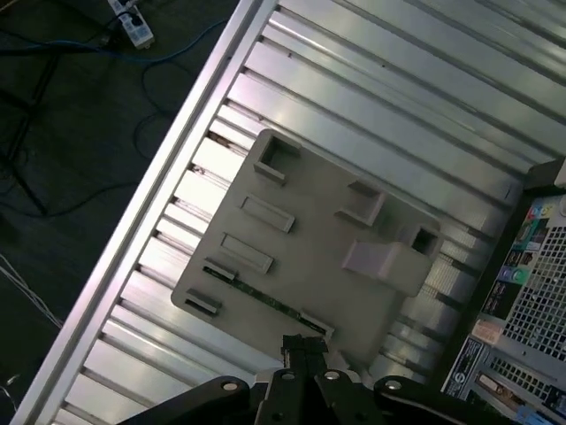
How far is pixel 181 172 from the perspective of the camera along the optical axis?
1.216 feet

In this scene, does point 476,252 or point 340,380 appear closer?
point 340,380

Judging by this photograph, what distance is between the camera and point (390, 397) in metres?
0.11

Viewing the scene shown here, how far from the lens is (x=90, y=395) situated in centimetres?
35.8

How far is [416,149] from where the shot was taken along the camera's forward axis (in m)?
0.38

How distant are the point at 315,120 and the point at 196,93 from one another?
0.13 m

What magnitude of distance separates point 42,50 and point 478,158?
3.965 ft

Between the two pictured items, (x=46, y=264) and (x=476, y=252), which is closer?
(x=476, y=252)

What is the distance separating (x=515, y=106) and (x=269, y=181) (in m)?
0.28

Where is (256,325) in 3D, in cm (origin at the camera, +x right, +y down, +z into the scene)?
(-2.8, 11.1, 35.9)

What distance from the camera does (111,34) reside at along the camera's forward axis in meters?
1.16

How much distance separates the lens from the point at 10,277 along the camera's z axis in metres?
1.16

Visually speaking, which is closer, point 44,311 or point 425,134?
point 425,134

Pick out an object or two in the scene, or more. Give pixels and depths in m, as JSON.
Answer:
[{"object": "grey holder plate", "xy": [309, 222], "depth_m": 0.365}]

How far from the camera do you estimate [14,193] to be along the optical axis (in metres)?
1.17

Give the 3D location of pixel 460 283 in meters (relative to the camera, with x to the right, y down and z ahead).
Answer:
(0.192, 0.072, 0.375)

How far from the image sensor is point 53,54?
1057 mm

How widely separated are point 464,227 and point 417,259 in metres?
0.19
